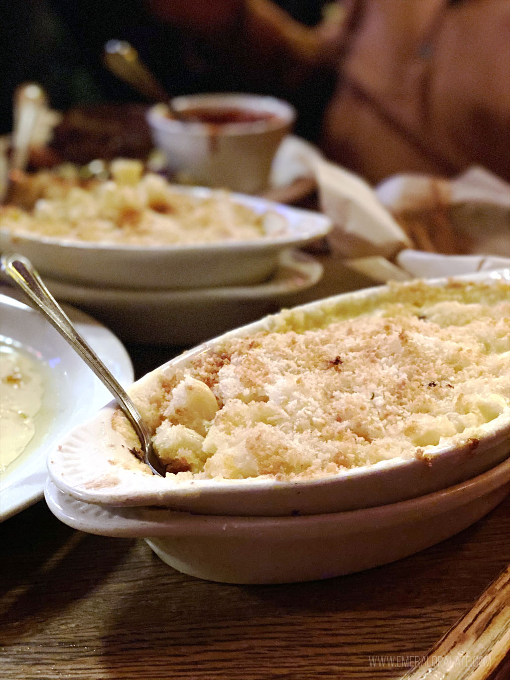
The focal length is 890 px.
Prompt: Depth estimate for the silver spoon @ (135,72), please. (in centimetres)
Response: ~74.8 centimetres

